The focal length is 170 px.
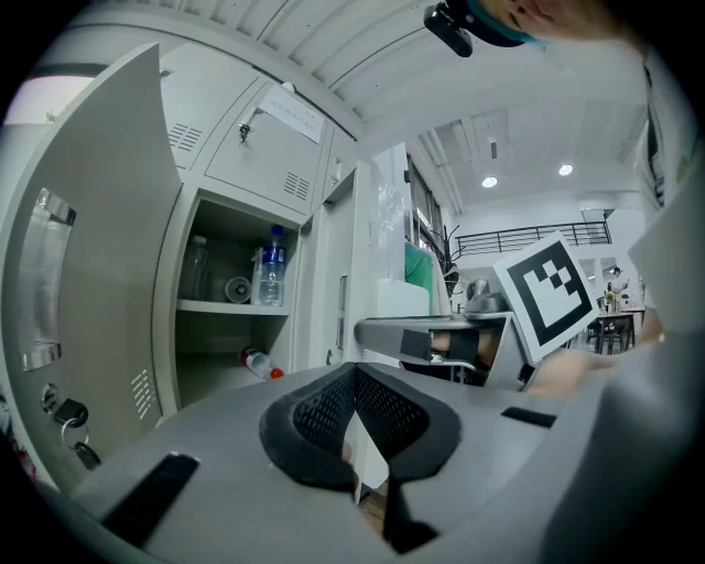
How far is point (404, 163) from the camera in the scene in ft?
7.57

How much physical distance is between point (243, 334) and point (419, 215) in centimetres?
371.8

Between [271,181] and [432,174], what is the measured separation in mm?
5244

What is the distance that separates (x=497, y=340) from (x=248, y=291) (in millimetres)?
591

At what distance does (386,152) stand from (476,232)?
5.33 metres

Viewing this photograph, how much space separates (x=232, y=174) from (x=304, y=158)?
21.9 centimetres

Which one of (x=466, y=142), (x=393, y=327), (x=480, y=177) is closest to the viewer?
(x=393, y=327)

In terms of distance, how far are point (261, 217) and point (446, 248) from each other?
1.70 m

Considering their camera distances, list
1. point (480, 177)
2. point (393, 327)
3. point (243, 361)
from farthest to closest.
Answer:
point (480, 177), point (243, 361), point (393, 327)

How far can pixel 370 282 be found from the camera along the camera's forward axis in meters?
0.60

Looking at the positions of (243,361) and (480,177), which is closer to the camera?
(243,361)

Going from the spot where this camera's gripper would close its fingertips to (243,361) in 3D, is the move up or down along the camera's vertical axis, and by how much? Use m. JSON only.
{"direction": "down", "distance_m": 0.211}

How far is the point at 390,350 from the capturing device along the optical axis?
0.403ft

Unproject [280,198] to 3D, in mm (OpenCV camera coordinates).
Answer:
(-175, -195, 354)

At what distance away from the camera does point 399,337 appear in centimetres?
12.1

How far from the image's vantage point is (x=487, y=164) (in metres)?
3.49

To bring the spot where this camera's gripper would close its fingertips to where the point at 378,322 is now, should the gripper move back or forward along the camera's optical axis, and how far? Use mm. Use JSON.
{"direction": "forward", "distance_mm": 25}

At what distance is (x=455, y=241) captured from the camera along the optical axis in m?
5.70

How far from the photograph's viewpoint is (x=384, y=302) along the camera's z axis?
63.1cm

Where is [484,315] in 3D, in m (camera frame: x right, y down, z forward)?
(0.082, 0.022, 0.088)

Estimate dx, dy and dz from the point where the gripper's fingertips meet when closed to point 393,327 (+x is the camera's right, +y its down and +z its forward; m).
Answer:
(0.023, -0.016, 0.015)

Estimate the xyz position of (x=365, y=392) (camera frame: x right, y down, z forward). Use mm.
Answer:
(7, 70, 91)

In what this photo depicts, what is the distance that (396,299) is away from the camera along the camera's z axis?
0.66m

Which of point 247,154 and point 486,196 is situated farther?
point 486,196

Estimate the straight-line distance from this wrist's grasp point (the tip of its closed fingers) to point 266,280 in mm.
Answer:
409

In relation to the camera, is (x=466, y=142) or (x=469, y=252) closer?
(x=466, y=142)

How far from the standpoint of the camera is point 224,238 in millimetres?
504
